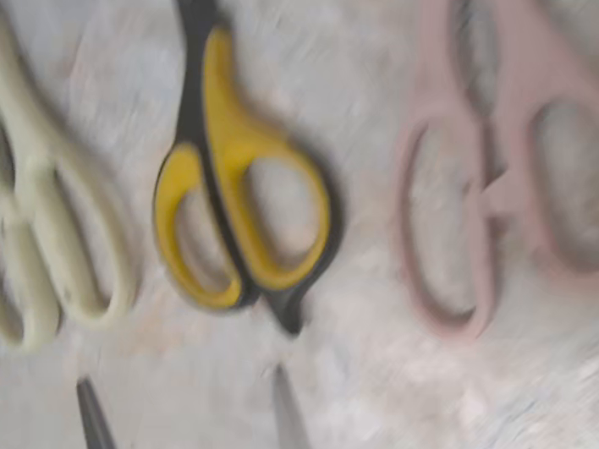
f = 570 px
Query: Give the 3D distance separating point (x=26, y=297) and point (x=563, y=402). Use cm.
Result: approximately 22.3 cm
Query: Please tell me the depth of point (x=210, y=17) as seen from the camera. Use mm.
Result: approximately 223 mm
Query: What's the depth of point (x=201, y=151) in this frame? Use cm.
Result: approximately 22.1 cm
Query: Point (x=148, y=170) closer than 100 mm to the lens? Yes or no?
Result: no
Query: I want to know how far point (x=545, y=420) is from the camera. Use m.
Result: approximately 0.162 m
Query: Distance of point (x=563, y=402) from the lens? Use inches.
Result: approximately 6.2 in
